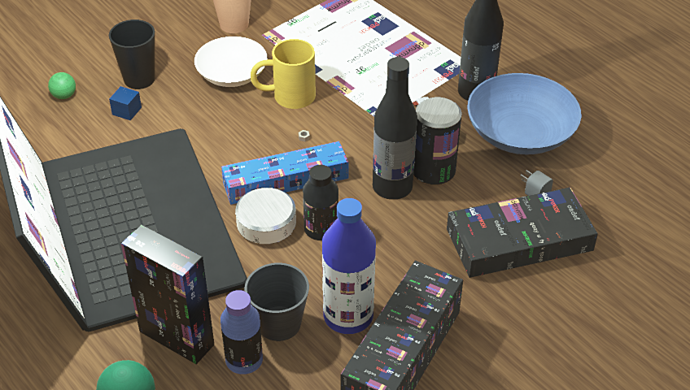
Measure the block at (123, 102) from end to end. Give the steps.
Physical span ≈ 5.1 cm
Opposite edges: (109, 98), (140, 108)
Span in the image = √((140 - 109)² + (108 - 98)²) = 33 px
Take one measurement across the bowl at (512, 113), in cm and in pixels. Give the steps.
Physical span ≈ 17.0 cm
Opposite edges: (469, 113), (580, 113)
Span in the image = 580 - 469 = 111 px
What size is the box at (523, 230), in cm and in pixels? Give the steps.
Physical span ≈ 19.2 cm
Opposite edges: (454, 246), (587, 216)
Span in the image = √((587 - 454)² + (246 - 216)²) = 136 px
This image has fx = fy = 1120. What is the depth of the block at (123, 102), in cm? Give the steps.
Distance from the camera = focal length × physical span / span in the image = 1120 × 5.1 / 33 = 173.1 cm
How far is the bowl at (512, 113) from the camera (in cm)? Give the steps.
Distance from the camera = focal length × physical span / span in the image = 1120 × 17.0 / 111 = 171.5 cm
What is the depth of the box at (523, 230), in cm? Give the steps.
Distance from the camera = focal length × physical span / span in the image = 1120 × 19.2 / 136 = 158.1 cm
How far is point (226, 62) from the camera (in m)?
1.853
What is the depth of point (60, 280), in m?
1.411
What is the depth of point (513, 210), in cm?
157.3
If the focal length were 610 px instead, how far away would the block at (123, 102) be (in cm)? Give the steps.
Distance from the camera = focal length × physical span / span in the image = 610 × 5.1 / 33 = 94.3 cm
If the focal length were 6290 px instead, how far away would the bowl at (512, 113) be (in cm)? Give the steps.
Distance from the camera = focal length × physical span / span in the image = 6290 × 17.0 / 111 = 963.3 cm
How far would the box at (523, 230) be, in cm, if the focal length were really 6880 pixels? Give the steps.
Distance from the camera = focal length × physical span / span in the image = 6880 × 19.2 / 136 = 971.3 cm
